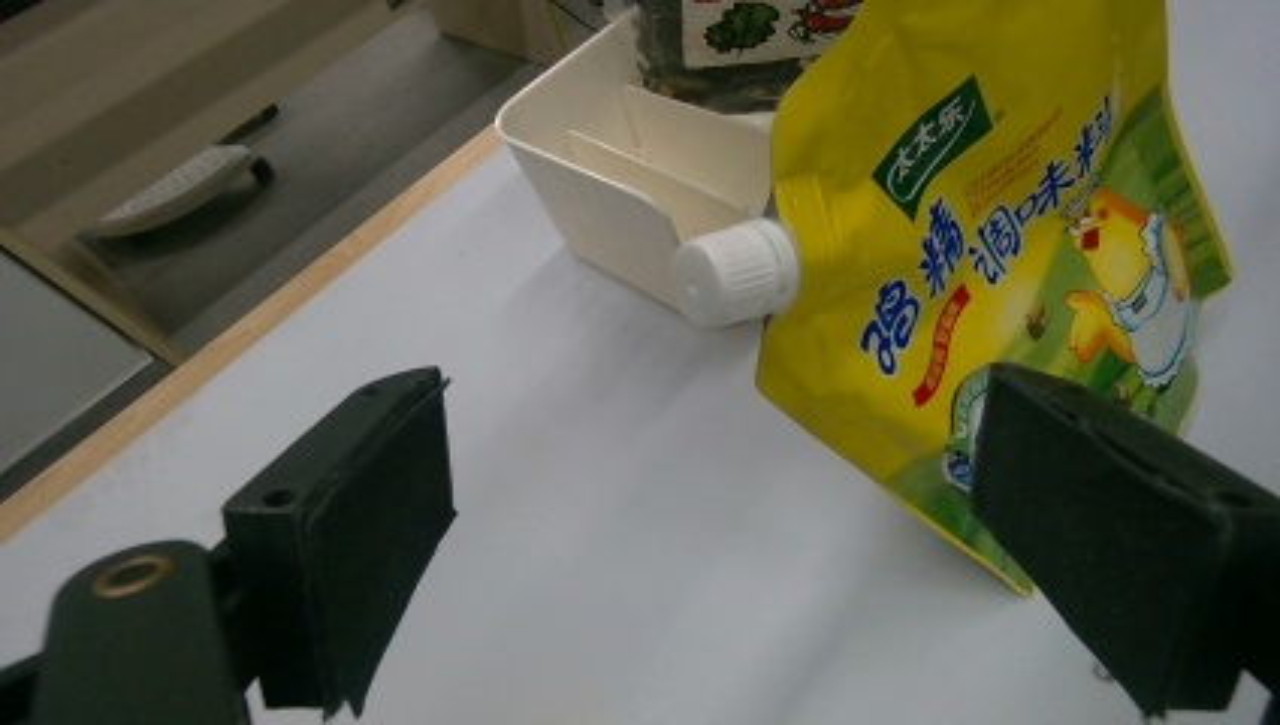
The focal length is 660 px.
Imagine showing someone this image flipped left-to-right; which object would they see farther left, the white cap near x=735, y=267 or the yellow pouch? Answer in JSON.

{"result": "the yellow pouch"}

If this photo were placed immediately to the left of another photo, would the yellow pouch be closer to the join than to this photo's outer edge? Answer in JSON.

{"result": "yes"}

